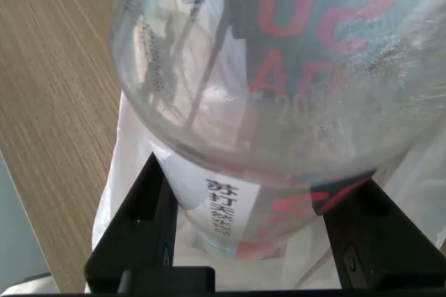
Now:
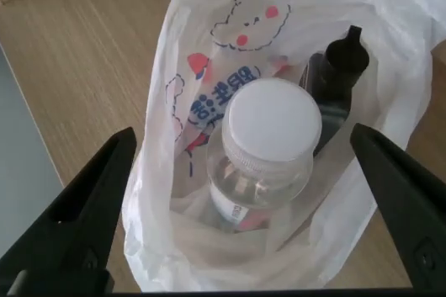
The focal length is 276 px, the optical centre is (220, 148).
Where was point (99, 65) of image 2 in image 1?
[70, 50]
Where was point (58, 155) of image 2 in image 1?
[16, 162]
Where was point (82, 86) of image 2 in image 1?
[49, 75]
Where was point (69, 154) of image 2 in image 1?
[30, 161]
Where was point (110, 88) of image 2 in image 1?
[83, 78]
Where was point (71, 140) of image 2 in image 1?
[34, 143]
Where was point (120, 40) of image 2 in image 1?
[96, 20]
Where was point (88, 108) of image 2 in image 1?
[56, 102]
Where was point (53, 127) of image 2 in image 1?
[10, 127]
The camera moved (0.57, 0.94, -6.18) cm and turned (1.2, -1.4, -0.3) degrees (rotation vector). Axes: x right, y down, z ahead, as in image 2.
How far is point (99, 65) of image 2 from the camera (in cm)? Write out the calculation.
In image 1: (70, 50)
Lens distortion: small
Corrected for the turn = (70, 50) rotated by (-1.2, 1.4, 0.3) degrees = (80, 57)
Disparity in x = 80 - 99 = -19 px
Pixels from centre = 80 - 220 = -140 px
Depth = (focal length * move right - pixels from centre * move ahead) / disparity = (276 * 0.57 - (-140) * (-6.18)) / (-19) = (157.32 - 865.2) / (-19) = -707.88 / (-19) = 37.3 cm
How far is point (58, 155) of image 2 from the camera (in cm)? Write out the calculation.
In image 1: (16, 162)
Lens distortion: small
Corrected for the turn = (16, 162) rotated by (-1.2, 1.4, 0.3) degrees = (26, 166)
Disparity in x = 26 - 58 = -32 px
Pixels from centre = 26 - 220 = -194 px
Depth = (focal length * move right - pixels from centre * move ahead) / disparity = (276 * 0.57 - (-194) * (-6.18)) / (-32) = (157.32 - 1198.92) / (-32) = -1041.6 / (-32) = 32.5 cm
